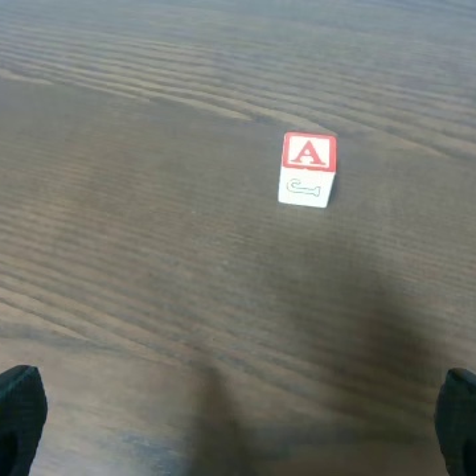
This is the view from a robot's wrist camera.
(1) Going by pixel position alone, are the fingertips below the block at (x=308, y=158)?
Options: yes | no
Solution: yes
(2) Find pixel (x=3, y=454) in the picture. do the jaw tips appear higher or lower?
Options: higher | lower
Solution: higher
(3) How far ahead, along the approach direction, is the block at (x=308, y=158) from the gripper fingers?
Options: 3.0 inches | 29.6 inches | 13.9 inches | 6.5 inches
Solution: 6.5 inches
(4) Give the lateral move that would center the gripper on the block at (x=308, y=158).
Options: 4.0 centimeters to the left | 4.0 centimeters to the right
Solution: 4.0 centimeters to the right
